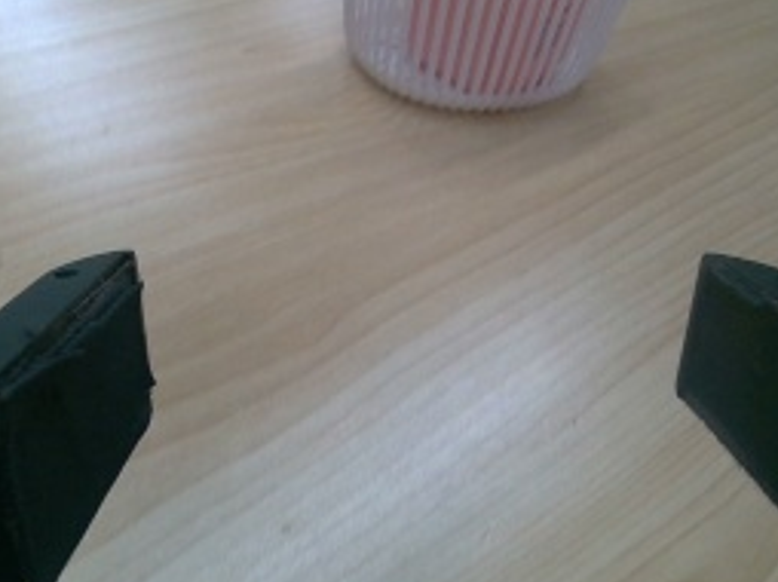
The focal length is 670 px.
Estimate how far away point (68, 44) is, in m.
0.318
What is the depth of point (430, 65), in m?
0.290
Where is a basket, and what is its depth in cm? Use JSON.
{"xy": [497, 7], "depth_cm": 26.5}
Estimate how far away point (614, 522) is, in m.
0.192
